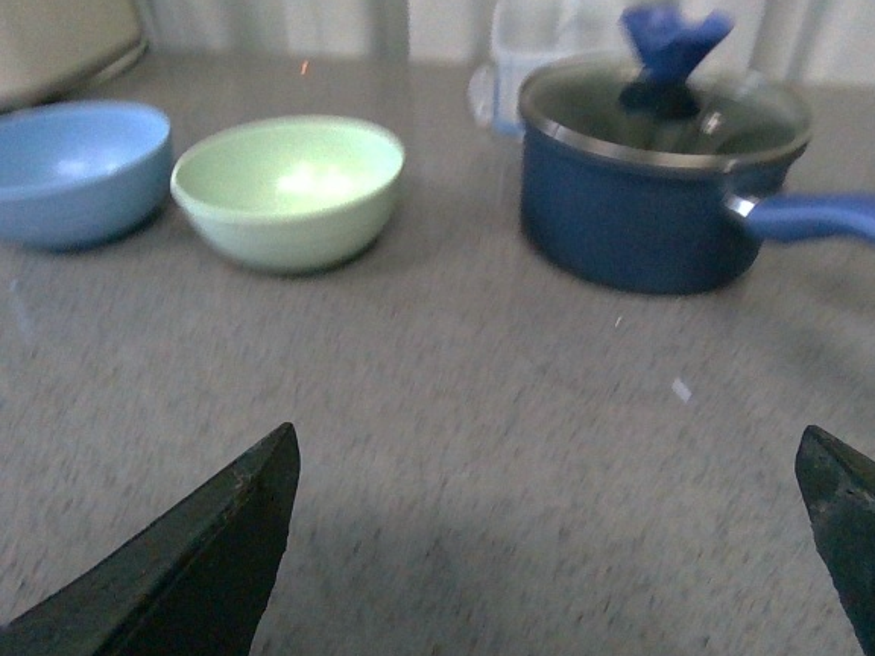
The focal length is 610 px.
Q1. Would tapping the green bowl @ (284, 195) from the right move it closer to the middle of the image?
A1. no

Q2. The green bowl @ (284, 195) would end up on which side, right or left, if the picture were turned through 360°?
A2. left

